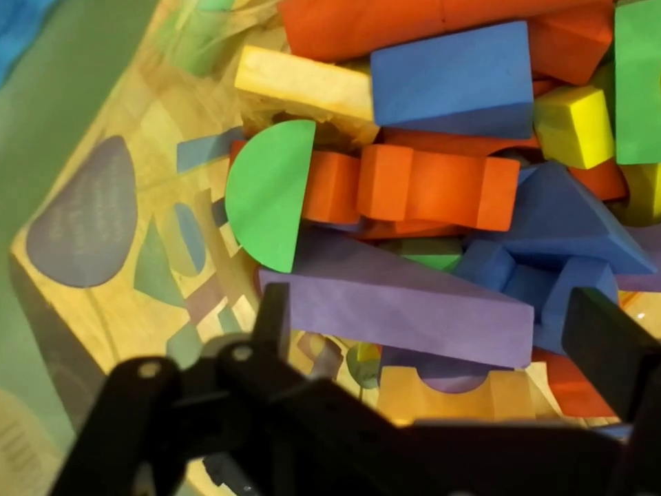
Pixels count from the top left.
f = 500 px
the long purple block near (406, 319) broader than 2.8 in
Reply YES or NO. NO.
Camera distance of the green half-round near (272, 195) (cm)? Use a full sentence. The range from the camera to the green half-round near (272, 195) is 26.0 cm.
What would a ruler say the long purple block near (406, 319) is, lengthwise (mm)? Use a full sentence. The actual length of the long purple block near (406, 319) is close to 151 mm.
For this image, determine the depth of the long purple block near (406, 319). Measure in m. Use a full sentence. The camera is separated from the long purple block near (406, 319) by 0.271 m.
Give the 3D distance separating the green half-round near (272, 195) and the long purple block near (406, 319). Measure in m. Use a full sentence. The 3D distance between the green half-round near (272, 195) and the long purple block near (406, 319) comes to 0.097 m.
